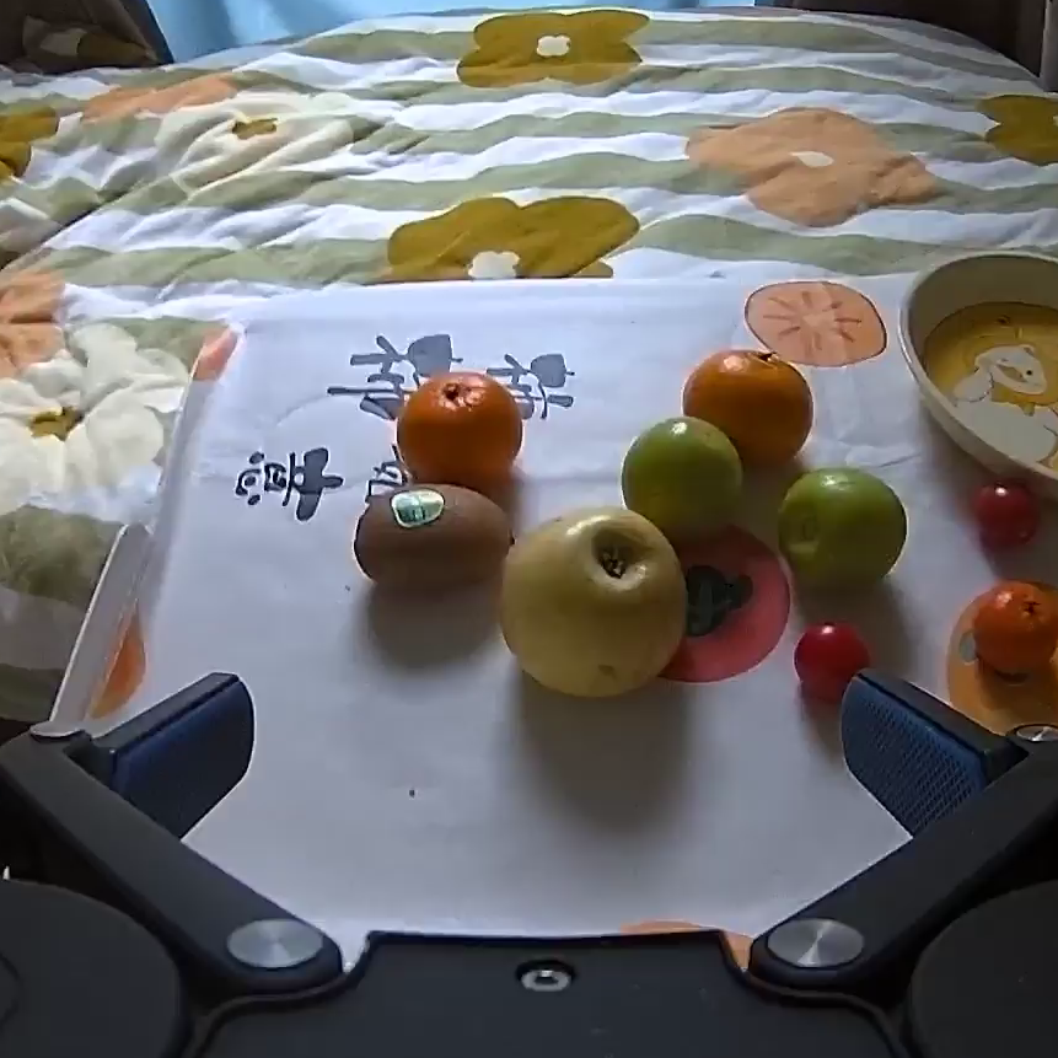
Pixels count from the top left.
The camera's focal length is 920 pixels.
Prompt: How wide is the yellow apple at (592, 594), so I know how far to open the claw?
Response: I'd say 6.7cm.

Prompt: Estimate the kiwi at (422, 538)'s real width, not how big it looks in the image.
Response: 4.3cm, roughly.

Prompt: Distance from camera: which is greater, the yellow apple at (592, 594) or the kiwi at (422, 538)?
Response: The kiwi, by depth.

Prompt: how big is the kiwi at (422, 538) lengthwise
Response: It measures roughly 6.6cm.

Prompt: camera to the bowl at (1050, 288) distance pls
Response: Roughly 49.4cm from the viewpoint.

